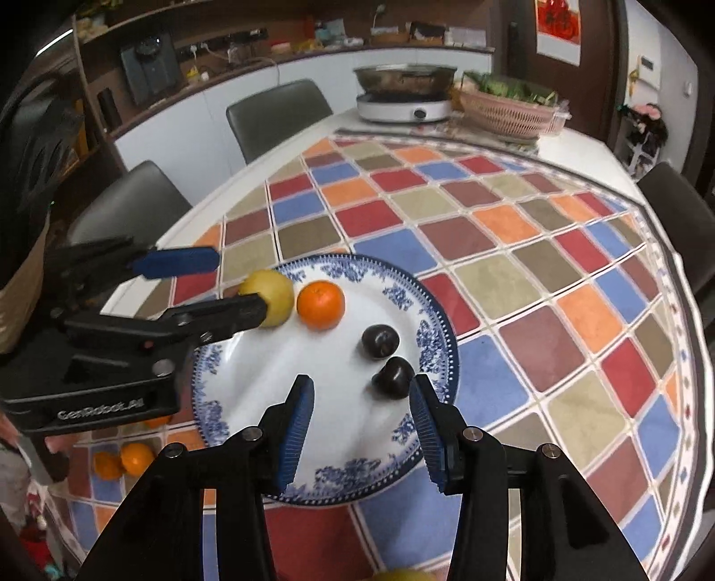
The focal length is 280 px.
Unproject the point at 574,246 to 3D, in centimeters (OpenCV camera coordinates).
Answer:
(26.0, -7.5, 25.8)

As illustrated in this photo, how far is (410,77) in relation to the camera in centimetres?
41.9

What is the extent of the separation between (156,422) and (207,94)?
1103 mm

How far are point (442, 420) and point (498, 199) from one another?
1.103 ft

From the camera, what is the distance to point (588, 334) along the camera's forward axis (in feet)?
0.628

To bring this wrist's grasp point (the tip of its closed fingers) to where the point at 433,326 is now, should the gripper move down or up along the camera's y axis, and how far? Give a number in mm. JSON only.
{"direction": "up", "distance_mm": 22}

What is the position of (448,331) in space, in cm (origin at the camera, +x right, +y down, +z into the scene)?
(6.5, 1.8, 19.9)

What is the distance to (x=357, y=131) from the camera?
1.779 ft

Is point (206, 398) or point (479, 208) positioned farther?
point (479, 208)

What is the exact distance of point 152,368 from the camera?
0.070m

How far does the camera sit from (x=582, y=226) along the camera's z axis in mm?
278

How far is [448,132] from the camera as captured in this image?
19.58 inches

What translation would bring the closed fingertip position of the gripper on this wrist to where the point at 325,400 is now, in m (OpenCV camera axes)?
(-0.028, 0.031, 0.063)

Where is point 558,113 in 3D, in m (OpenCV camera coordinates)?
(0.534, -0.528, 0.459)

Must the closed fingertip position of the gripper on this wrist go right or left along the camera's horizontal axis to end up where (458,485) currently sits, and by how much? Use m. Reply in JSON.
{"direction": "right", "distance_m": 0.027}

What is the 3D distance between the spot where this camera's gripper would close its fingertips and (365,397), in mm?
66

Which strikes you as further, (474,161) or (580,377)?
(474,161)

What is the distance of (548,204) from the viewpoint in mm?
310

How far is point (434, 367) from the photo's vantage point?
18.8 cm

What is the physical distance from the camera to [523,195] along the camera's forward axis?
326 mm

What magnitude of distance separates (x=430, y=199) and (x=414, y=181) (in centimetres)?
5.7

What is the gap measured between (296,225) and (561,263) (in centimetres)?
32.1

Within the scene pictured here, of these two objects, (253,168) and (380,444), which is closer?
(380,444)

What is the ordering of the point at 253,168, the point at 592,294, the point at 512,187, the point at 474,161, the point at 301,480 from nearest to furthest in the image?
the point at 301,480 < the point at 592,294 < the point at 512,187 < the point at 474,161 < the point at 253,168

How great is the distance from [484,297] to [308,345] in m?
0.159

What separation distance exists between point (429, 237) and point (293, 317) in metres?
0.165

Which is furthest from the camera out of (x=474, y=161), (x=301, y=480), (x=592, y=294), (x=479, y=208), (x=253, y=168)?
(x=253, y=168)
